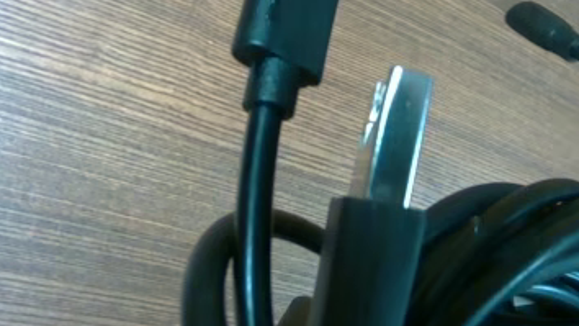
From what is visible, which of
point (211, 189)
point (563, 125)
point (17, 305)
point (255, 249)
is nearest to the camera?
point (255, 249)

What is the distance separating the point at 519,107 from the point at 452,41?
0.227 ft

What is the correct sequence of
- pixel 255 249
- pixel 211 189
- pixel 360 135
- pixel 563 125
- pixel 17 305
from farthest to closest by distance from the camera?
pixel 563 125
pixel 360 135
pixel 211 189
pixel 17 305
pixel 255 249

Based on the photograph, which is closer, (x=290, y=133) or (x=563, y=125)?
(x=290, y=133)

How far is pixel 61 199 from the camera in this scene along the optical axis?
249mm

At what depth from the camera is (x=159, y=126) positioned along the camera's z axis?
0.27 metres

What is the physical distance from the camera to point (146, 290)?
259 mm

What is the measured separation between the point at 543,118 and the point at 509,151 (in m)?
0.04

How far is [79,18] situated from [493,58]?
255mm

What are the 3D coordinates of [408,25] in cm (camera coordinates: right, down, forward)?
(7.5, -8.6, 32.5)

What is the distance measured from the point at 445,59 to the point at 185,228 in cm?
19.2

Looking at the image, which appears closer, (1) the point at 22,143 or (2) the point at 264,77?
(2) the point at 264,77

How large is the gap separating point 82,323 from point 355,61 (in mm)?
194

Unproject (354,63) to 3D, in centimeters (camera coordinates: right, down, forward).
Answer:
(3.9, -5.9, 30.9)

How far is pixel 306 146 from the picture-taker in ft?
0.96

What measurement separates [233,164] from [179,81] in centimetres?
5.0

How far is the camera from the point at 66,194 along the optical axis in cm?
25.0

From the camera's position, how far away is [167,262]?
0.26 m

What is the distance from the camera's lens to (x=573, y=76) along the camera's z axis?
1.235ft

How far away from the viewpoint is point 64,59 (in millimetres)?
254

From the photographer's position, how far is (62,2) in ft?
0.84

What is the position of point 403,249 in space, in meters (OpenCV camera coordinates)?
(0.016, 0.012, 0.072)

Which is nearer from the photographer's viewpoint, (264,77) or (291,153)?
(264,77)
